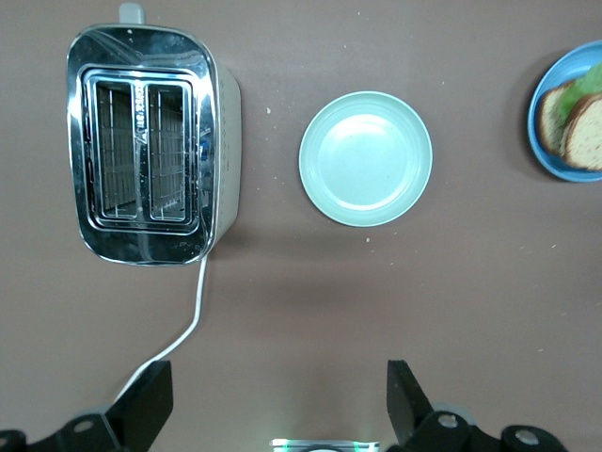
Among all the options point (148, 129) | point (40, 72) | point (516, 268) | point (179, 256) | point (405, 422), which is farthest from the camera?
point (516, 268)

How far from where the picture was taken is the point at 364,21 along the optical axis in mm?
519

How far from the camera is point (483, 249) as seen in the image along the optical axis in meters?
0.599

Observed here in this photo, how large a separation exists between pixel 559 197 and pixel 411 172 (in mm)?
252

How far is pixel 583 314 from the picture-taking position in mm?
629

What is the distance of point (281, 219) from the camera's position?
58.0 centimetres

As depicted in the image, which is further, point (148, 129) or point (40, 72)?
point (40, 72)

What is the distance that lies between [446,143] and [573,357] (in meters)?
0.455

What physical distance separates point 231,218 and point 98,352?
35.5 cm

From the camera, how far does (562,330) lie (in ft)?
2.084

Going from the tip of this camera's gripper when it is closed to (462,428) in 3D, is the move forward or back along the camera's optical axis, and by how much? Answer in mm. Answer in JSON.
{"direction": "back", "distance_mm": 63}

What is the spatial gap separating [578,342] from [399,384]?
699mm

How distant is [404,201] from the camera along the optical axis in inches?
22.06

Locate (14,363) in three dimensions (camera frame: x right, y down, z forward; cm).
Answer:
(-50.2, 23.2, 62.7)

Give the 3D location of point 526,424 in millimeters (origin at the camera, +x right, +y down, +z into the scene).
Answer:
(417, 364, 677)

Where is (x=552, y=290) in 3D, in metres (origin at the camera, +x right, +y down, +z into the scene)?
(0.425, 0.103, 0.618)

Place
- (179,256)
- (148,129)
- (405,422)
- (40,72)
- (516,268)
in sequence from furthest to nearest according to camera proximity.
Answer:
(516,268) → (40,72) → (179,256) → (148,129) → (405,422)

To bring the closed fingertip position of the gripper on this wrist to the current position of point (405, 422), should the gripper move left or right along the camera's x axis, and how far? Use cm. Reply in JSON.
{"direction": "right", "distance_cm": 4.5}

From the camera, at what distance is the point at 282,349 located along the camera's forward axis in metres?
0.631

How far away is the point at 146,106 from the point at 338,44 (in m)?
0.298

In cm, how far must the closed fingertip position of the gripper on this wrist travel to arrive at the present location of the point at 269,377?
52.0

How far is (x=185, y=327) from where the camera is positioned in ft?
2.026

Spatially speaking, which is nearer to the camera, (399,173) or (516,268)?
(399,173)

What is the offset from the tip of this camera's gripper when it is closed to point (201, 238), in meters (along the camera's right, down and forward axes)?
(-0.102, -0.053, 0.237)

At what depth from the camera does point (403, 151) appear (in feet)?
1.811

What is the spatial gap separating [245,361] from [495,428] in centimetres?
48.5

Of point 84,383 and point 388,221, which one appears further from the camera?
point 84,383
